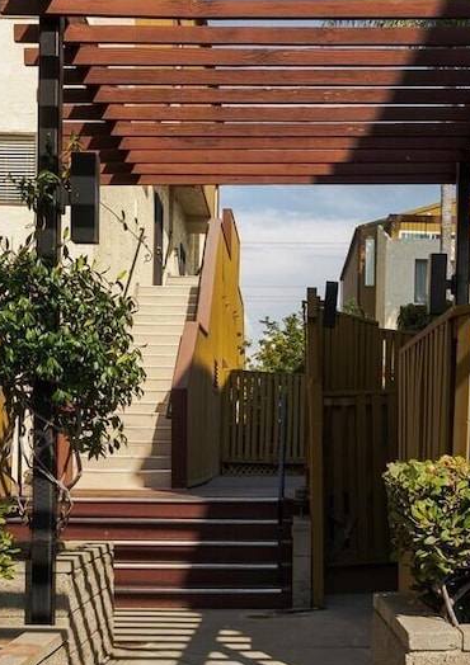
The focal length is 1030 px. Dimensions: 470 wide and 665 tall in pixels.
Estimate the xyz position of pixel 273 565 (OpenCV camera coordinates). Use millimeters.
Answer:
(348, 2092, 9165)

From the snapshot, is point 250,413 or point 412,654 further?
point 250,413

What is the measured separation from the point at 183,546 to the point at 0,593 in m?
3.58

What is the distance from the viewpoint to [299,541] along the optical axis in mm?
8929

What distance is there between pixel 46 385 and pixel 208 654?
2.65m

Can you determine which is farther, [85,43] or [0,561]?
[85,43]

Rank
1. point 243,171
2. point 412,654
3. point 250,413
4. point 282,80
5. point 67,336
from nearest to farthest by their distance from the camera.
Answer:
point 412,654, point 67,336, point 282,80, point 243,171, point 250,413

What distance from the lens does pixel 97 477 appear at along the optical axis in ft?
37.7

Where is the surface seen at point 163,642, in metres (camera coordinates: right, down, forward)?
(-0.53, 2.30, 7.56)

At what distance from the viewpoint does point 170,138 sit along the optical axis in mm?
7702

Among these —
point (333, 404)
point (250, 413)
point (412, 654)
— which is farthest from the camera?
point (250, 413)

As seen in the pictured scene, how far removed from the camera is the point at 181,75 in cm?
648

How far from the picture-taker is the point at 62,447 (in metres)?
10.7

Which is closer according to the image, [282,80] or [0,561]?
[0,561]

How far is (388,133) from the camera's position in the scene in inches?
288

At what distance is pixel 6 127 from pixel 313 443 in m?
6.30

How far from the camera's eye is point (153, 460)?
1181 centimetres

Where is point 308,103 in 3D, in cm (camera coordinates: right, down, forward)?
(48, -150, 682)

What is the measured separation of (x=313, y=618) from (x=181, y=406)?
3.58 meters

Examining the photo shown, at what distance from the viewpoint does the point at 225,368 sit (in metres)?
17.1

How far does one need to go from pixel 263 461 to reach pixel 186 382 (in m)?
5.27

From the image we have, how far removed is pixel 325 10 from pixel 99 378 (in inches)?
90.9

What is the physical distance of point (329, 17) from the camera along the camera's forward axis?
18.3 feet
